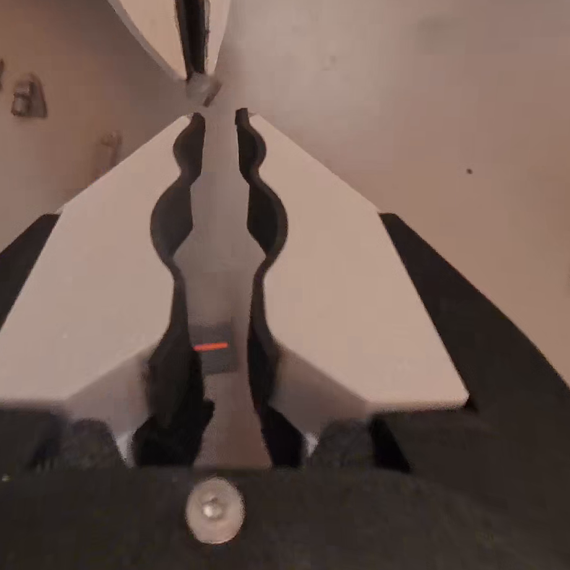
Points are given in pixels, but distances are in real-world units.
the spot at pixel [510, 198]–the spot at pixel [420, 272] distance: 14.6 centimeters
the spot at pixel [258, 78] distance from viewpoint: 21.0 centimeters
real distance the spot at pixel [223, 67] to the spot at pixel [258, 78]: 1.7 centimeters
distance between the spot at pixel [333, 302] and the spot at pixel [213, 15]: 9.4 centimeters
